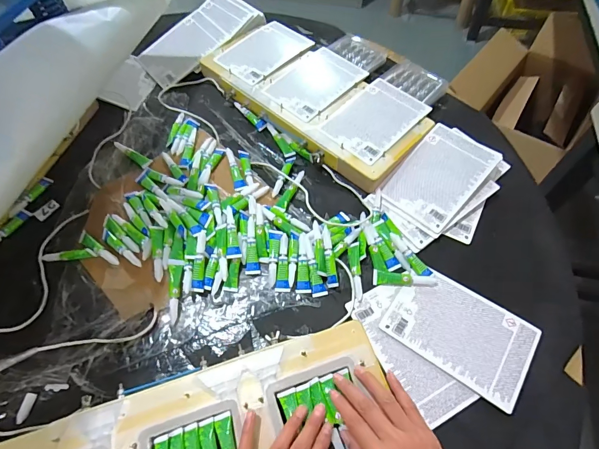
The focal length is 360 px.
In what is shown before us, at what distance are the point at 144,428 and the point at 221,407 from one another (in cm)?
8.1

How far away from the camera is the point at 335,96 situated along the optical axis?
24.56 inches

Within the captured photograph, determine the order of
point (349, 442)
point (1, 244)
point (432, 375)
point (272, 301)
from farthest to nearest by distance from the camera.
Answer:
point (1, 244)
point (272, 301)
point (432, 375)
point (349, 442)

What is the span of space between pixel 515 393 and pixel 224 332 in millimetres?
354

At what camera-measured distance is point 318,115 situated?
606mm

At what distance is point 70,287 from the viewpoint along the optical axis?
1.618ft

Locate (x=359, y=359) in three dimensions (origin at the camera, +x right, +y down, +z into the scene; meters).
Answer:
(0.068, 0.155, 0.412)

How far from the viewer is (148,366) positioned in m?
0.448

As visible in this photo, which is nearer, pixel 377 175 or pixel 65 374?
pixel 65 374

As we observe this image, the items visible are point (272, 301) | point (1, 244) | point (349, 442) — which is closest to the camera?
point (349, 442)

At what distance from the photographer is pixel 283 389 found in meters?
0.398

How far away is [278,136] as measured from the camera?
624 millimetres

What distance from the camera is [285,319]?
476 millimetres

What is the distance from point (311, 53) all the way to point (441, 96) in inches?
10.10

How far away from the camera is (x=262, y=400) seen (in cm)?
39.0

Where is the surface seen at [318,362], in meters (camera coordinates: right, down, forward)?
(0.021, 0.157, 0.411)

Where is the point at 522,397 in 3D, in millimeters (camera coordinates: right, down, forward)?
(255, 198, 411)

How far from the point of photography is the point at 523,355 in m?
0.438

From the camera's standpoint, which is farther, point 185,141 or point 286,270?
point 185,141

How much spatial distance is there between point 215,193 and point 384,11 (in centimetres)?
212.6

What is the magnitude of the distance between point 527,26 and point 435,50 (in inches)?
18.72

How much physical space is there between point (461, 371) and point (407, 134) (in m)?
0.352

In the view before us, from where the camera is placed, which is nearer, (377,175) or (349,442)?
(349,442)
